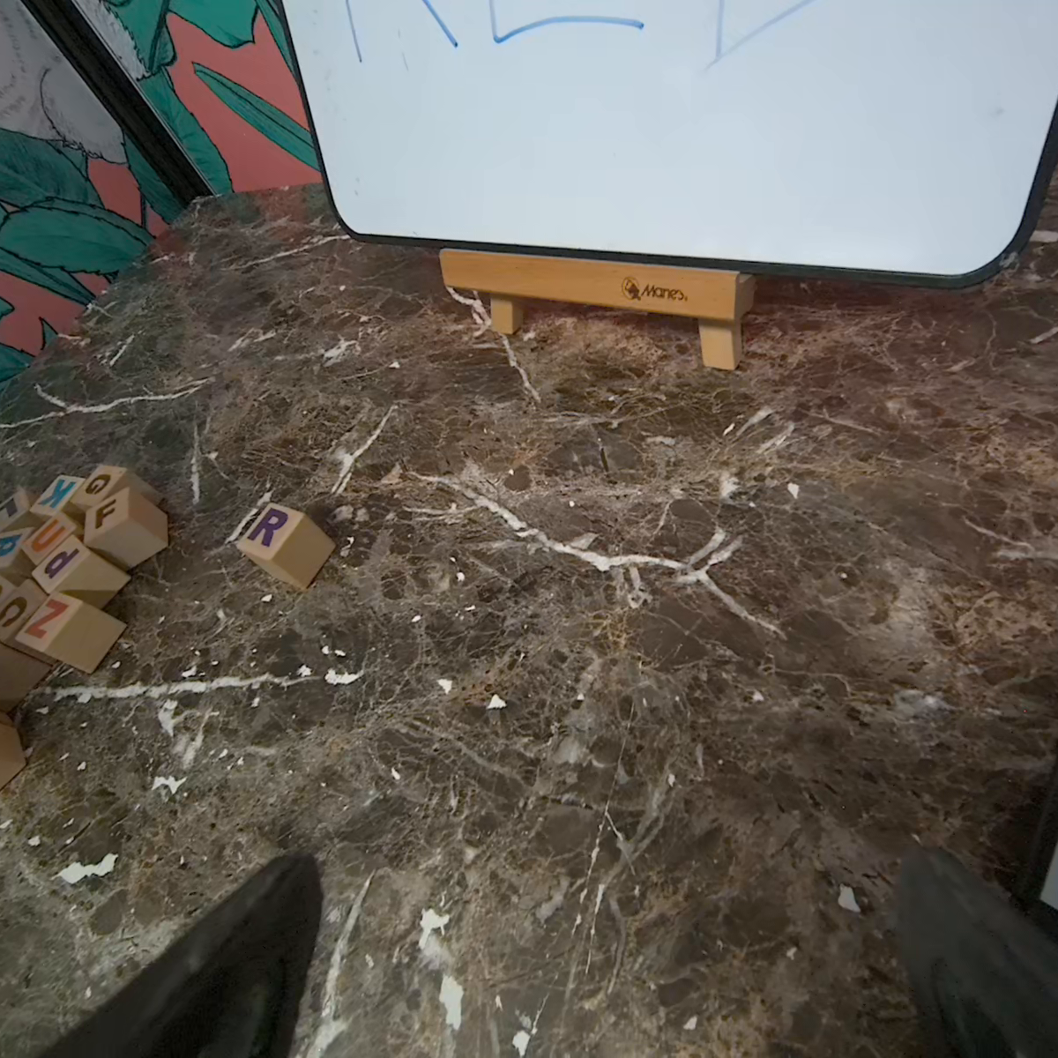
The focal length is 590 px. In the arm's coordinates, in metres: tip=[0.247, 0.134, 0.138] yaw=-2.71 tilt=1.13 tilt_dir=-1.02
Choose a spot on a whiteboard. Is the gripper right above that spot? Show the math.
Whiteboard: at (743, 134)
Going straight down, the gripper lands at: (699, 959)
Error right in the picture ≈ 0.062 m
Error up in the picture ≈ 0.285 m
Picture right, in the arm's axes = (cos(yaw), sin(yaw)) = (cos(-2.71), sin(-2.71)) = (-0.908, -0.418)
Picture up, in the arm's axes = (-sin(yaw), cos(yaw)) = (0.418, -0.908)
Move = error right × picture right + error up × picture up = 0.062 × (-0.908, -0.418) + 0.285 × (0.418, -0.908) = (0.063, -0.285) m
Target = tip + move = (0.247, 0.134) + (0.063, -0.285) = (0.310, -0.151) m
Distance to move = √(0.063² + (-0.285)²) = 0.292 m
Lined up (within 0.02 m)? 0.292 ≥ 0.02, so no
